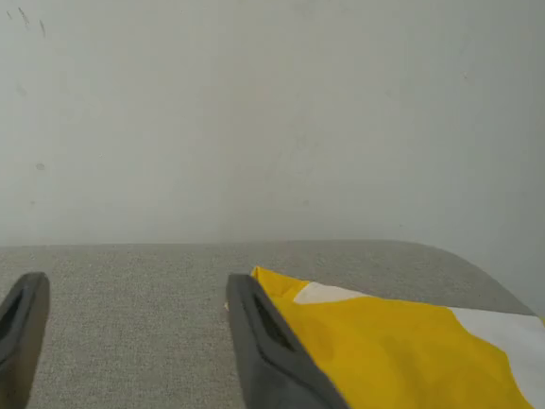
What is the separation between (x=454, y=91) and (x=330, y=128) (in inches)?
5.30

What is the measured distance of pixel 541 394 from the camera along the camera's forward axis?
29.5cm

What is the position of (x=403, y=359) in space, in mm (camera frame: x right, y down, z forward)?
(69, 84, 275)

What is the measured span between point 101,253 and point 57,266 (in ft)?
0.147

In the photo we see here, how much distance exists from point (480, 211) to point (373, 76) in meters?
0.227

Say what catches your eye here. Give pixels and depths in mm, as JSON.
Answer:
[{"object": "garment", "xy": [445, 400], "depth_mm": 264}]

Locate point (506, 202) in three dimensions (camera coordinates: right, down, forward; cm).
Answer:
(27.3, -0.1, 65.3)

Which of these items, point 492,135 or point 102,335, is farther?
point 492,135

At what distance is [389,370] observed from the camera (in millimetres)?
263

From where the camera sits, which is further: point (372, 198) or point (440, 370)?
point (372, 198)

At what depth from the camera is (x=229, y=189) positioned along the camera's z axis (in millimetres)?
569

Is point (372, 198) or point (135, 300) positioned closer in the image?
point (135, 300)

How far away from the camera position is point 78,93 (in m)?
0.482

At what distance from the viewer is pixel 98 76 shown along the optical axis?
1.576ft

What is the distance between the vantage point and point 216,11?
482 mm

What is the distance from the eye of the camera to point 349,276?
0.424m

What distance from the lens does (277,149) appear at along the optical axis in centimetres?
56.0

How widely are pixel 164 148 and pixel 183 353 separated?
296mm
